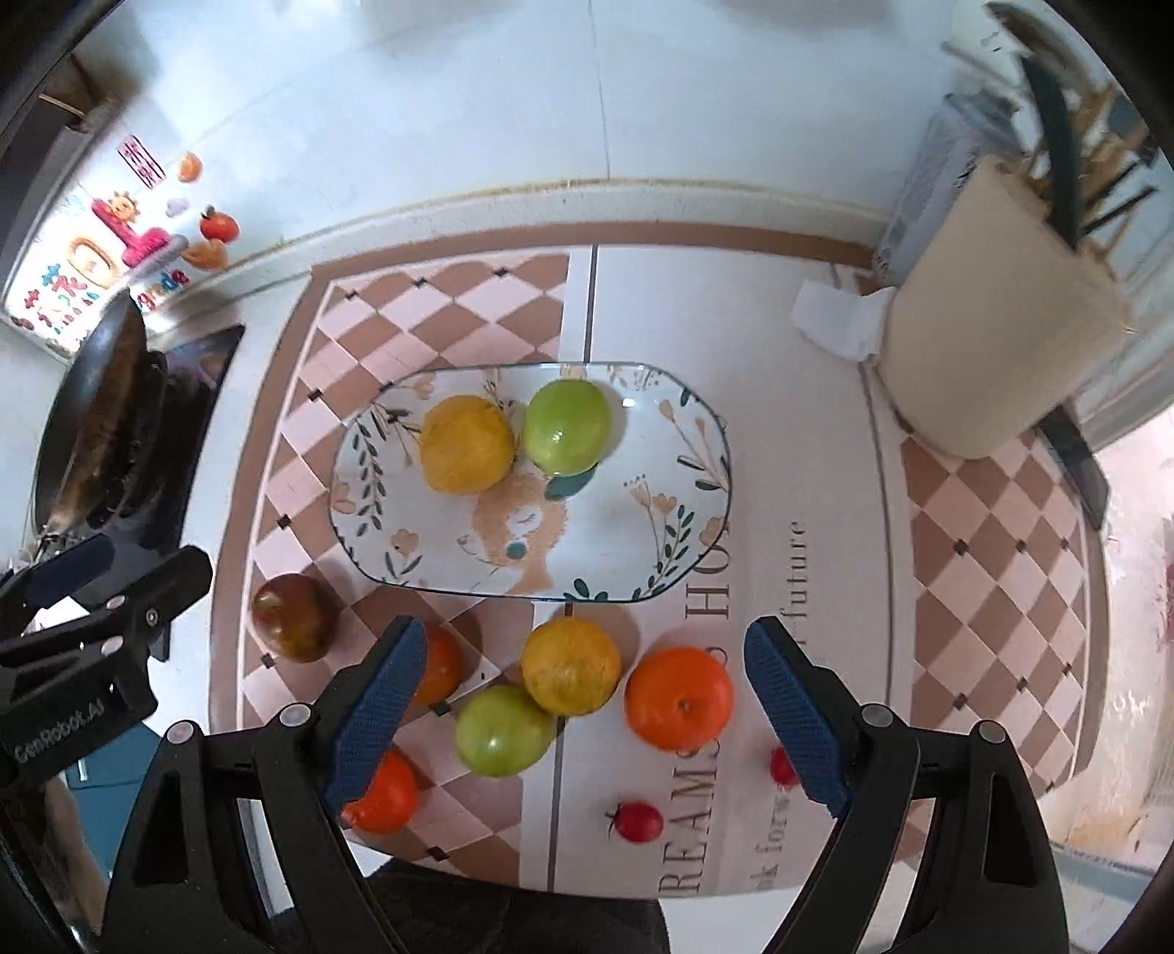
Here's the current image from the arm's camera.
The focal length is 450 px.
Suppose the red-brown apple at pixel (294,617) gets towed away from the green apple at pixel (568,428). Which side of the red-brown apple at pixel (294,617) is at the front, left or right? Left.
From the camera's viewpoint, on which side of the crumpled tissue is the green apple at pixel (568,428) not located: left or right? Right.
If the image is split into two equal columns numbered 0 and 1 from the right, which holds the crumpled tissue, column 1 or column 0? Column 0.
